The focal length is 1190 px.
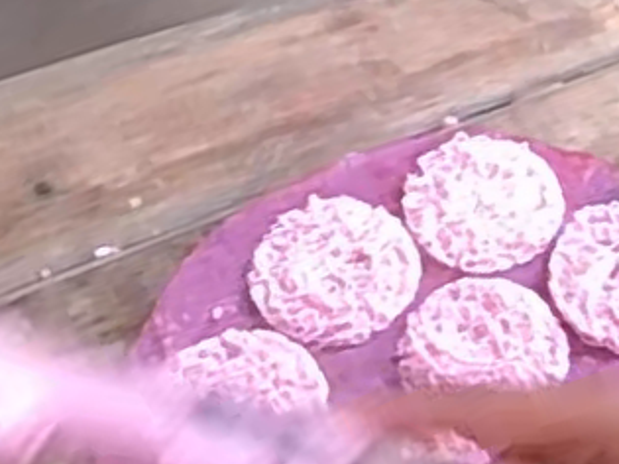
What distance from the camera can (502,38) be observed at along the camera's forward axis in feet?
2.253

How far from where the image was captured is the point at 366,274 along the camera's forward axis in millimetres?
596

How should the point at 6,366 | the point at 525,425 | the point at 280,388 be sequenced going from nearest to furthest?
the point at 6,366, the point at 525,425, the point at 280,388

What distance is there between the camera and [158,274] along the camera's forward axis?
0.621m

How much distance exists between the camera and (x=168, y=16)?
1.216 m

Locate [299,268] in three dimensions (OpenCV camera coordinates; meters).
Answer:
(-0.004, 0.018, 0.603)

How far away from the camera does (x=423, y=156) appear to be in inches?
24.98

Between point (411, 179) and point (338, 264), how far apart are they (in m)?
0.064

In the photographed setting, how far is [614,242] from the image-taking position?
1.929ft

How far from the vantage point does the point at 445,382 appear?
558 millimetres

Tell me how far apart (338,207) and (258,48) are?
13.0 cm

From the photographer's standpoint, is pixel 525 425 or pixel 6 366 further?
pixel 525 425

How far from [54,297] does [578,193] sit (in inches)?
10.55

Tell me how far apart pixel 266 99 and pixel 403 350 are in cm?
18.1

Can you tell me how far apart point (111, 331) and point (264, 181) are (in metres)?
0.118

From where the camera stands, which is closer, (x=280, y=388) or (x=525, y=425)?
(x=525, y=425)

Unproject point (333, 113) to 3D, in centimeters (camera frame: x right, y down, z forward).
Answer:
(1.3, -6.6, 66.9)

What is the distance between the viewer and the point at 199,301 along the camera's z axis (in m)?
0.605

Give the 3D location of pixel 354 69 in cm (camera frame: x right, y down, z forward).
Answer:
(2.6, -9.2, 67.7)

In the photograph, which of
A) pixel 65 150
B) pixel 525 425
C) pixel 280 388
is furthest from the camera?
pixel 65 150

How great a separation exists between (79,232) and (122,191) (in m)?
0.031

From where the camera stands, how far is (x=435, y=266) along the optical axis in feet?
1.963
